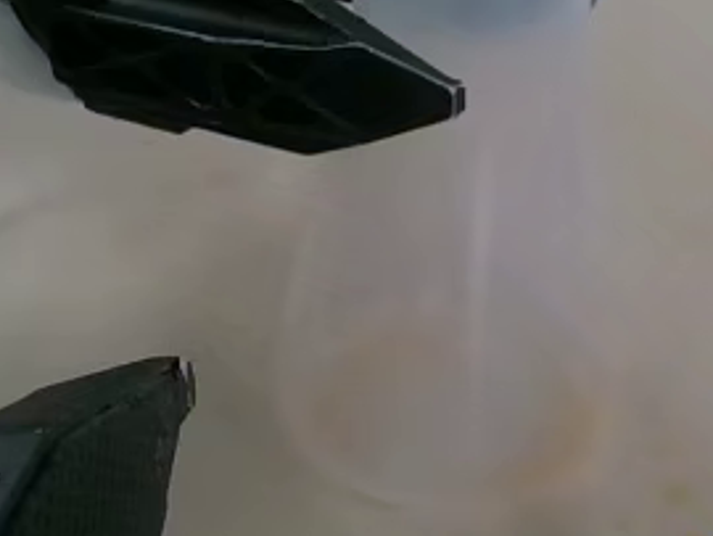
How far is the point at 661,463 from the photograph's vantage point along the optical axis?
0.25 metres

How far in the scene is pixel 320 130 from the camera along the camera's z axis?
0.615 feet

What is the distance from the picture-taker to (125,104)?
21.4cm

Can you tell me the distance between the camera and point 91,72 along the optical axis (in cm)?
21.3

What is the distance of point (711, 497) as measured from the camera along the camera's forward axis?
237 millimetres

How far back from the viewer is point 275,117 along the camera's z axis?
0.626 feet

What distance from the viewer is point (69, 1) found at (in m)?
0.21

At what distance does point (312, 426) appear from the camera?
0.842 ft

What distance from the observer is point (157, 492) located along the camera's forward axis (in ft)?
0.31

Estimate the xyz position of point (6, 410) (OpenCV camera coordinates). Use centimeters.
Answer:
(-2.7, 1.1, 8.5)
